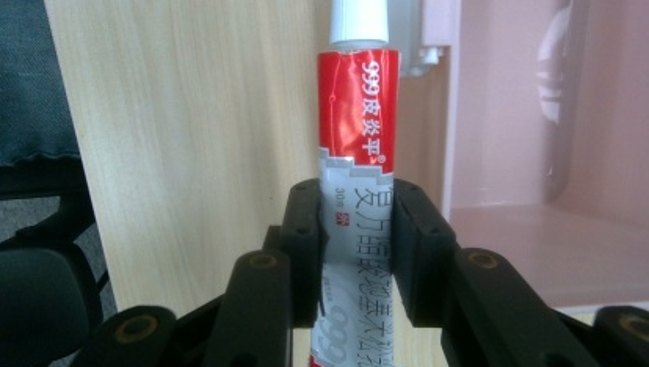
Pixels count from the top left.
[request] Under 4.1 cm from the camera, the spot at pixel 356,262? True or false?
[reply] False
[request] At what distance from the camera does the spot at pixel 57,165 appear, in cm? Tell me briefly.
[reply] Its depth is about 34.8 cm.
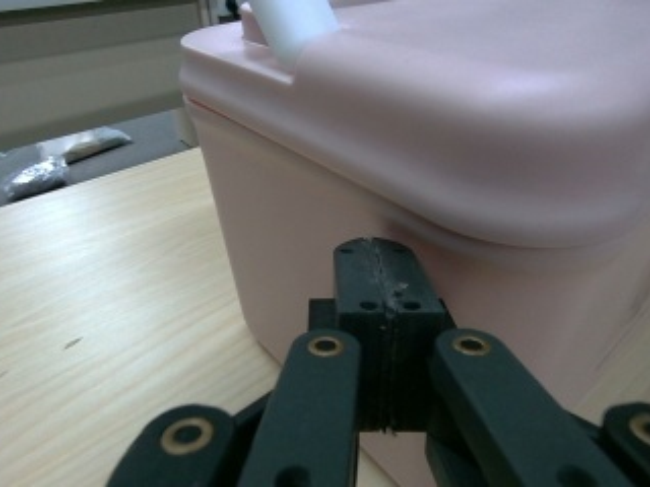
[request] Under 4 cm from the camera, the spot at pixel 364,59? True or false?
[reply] False
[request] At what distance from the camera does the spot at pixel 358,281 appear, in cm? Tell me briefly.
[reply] Its depth is about 8.7 cm.
